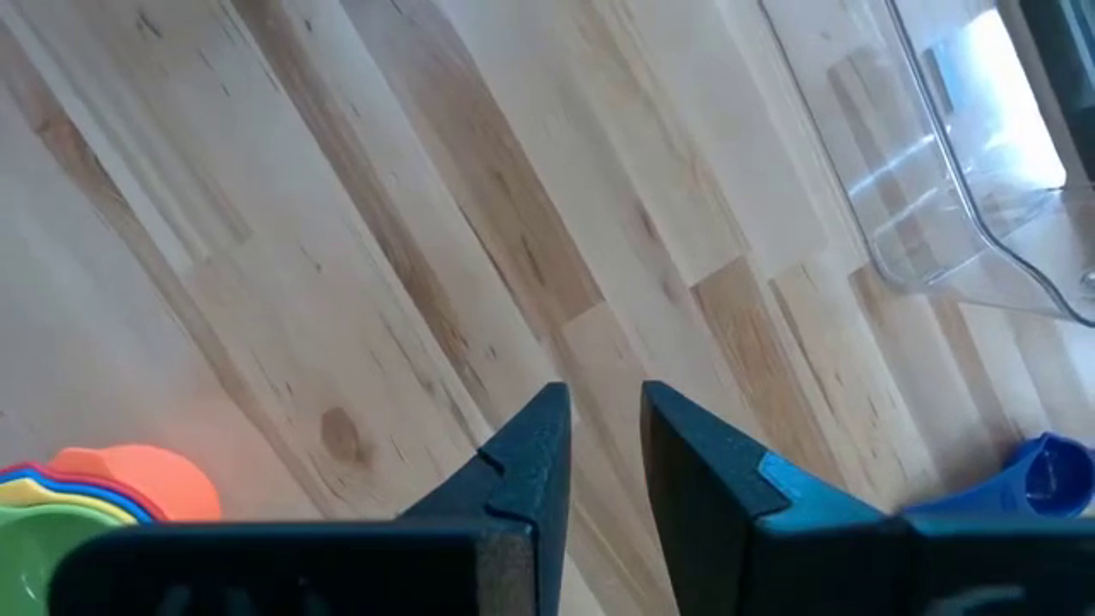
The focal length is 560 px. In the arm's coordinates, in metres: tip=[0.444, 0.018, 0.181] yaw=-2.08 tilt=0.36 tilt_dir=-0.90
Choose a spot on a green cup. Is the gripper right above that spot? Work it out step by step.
Green cup: at (43, 529)
Where the gripper would land: (528, 333)
Offset right in the image ≈ -0.182 m
Offset up in the image ≈ -0.064 m
Image right, in the arm's axes = (cos(yaw), sin(yaw)) = (cos(-2.08), sin(-2.08)) = (-0.487, -0.873)
Image up, in the arm's axes = (-sin(yaw), cos(yaw)) = (0.873, -0.487)
Move = offset right * image right + offset up * image up = -0.182 * (-0.487, -0.873) + (-0.064) * (0.873, -0.487) = (0.033, 0.190) m
Target = tip + move = (0.444, 0.018) + (0.033, 0.190) = (0.477, 0.208) m
Length of the move = sqrt(0.033^2 + 0.190^2) = 0.193 m
Lined up (within 0.02 m)? 0.193 >= 0.02, so no
